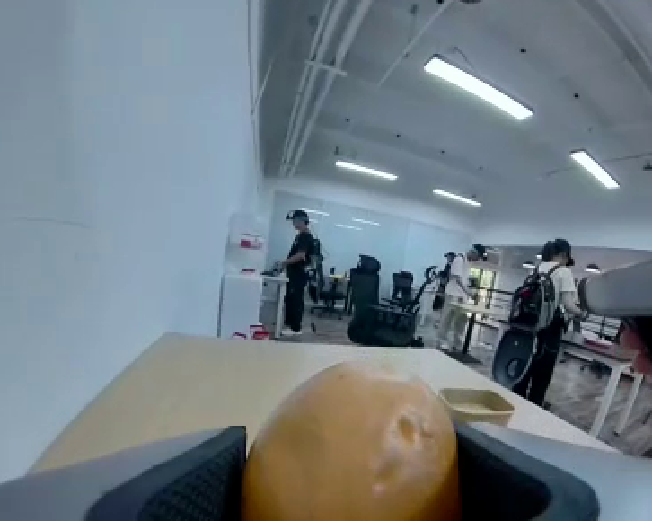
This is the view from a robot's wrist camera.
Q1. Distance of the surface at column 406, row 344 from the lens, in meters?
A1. I'd say 2.292 m.

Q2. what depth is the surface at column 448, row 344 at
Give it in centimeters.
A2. Roughly 338.7 cm.

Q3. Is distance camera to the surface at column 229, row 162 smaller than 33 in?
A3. no

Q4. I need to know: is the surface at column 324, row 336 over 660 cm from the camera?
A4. no

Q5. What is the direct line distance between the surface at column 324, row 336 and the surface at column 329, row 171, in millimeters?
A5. Around 3085 mm, point to point.

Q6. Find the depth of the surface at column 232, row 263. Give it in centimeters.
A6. About 184.9 cm from the camera.

